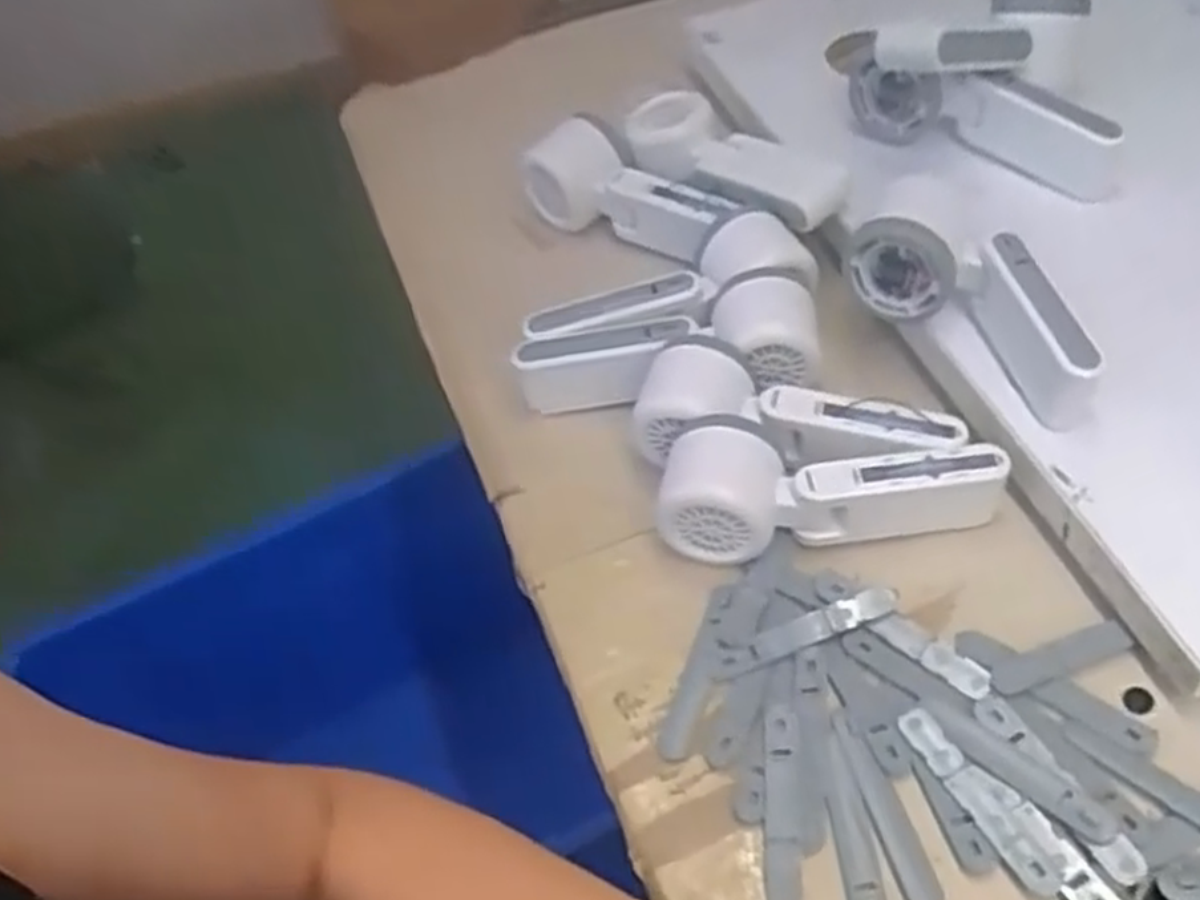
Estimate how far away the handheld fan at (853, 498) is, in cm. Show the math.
Edges: (659, 489), (994, 516)
True size ≈ 16.4 cm
Size in pixels = √((994 − 659)² + (516 − 489)²) = 336 px
Focal length ≈ 1020 px
Depth = focal length × true size ÷ size in pixels = 1020 × 16.4 ÷ 336 = 49.8 cm
